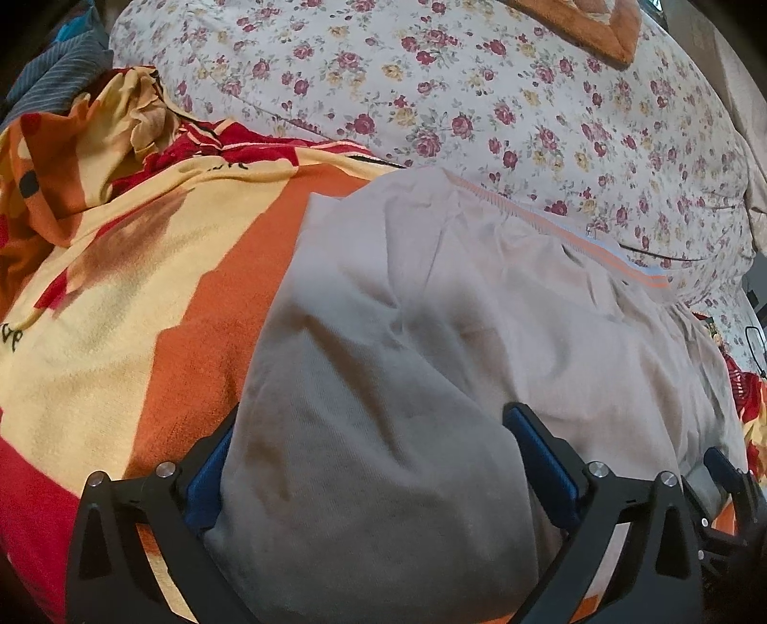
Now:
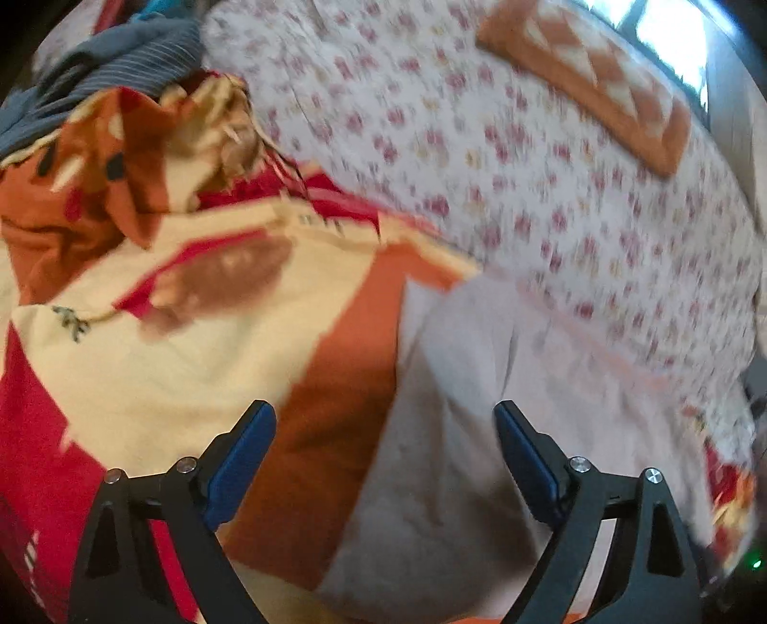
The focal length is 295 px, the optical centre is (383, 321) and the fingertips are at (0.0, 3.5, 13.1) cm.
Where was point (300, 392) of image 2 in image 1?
[173, 338]
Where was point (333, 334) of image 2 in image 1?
[220, 270]
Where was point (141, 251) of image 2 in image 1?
[64, 251]
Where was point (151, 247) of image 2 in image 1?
[71, 244]
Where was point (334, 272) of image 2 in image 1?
[232, 209]
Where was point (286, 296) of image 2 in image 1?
[175, 244]
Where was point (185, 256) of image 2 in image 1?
[95, 239]
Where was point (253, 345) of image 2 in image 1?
[136, 301]
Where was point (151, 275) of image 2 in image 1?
[66, 268]
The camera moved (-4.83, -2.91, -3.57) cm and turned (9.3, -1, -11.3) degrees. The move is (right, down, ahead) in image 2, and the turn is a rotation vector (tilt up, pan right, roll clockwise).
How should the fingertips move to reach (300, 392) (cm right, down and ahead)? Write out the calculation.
In image 1: (173, 338)
Lens distortion: too large to triangulate
Depth ≈ 13.8 cm
Right of the camera ≈ -4.1 cm
Down from the camera ≈ 3.5 cm
From the fingertips = (right, down, depth) − fingertips = (-4.1, 3.5, 13.8) − (0.0, 3.5, 13.1) = (-4.1, 0.0, 0.7) cm
Would closing now pinch that exact spot? maybe
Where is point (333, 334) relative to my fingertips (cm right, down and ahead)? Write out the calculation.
In image 1: (220, 270)
Lens distortion: too large to triangulate
Depth ≈ 17.7 cm
Right of the camera = (x − centre x) × depth / focal length = (333 − 383) × 17.7 / 295 = -3.0 cm
Down from the camera = (y − centre y) × depth / focal length = (334 − 321) × 17.7 / 295 = 0.8 cm
From the fingertips = (right, down, depth) − fingertips = (-3.0, 0.8, 17.7) − (0.0, 3.5, 13.1) = (-3.0, -2.7, 4.6) cm
Would closing now pinch that exact spot? no
